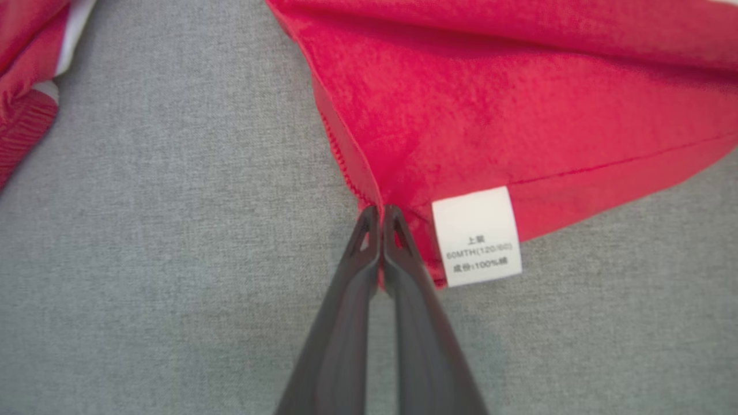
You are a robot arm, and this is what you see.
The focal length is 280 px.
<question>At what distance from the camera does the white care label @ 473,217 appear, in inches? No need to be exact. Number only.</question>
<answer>4</answer>
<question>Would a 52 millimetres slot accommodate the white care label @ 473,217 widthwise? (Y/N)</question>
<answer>Y</answer>
